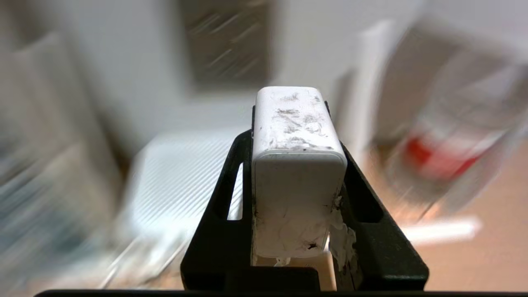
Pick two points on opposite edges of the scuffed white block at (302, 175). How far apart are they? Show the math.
Real size: about 3.3 cm
Endpoints: (252, 175), (344, 175)
Size in pixels = 344 - 252 = 92 px
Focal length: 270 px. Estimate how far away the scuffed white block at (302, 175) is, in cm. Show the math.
Distance from the camera = focal length * real size / size in pixels = 270 * 3.3 / 92 = 9.7 cm
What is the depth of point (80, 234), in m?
0.241
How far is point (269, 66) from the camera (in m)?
0.258
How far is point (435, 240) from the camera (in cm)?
28.7
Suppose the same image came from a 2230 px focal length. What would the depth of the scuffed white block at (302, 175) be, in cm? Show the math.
Distance from the camera = focal length * real size / size in pixels = 2230 * 3.3 / 92 = 80.0 cm
